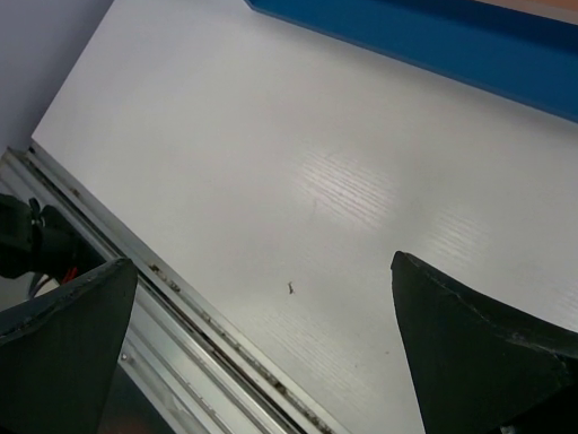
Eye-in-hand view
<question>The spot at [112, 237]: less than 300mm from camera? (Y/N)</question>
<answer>N</answer>
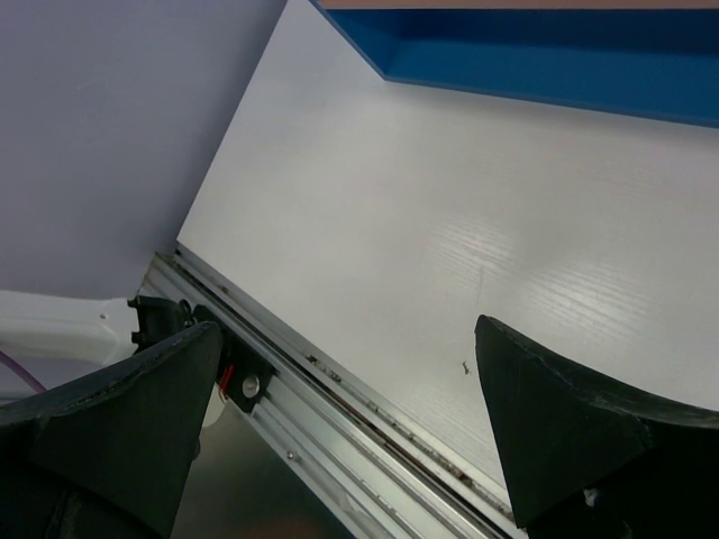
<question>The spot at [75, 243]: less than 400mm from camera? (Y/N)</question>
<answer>N</answer>
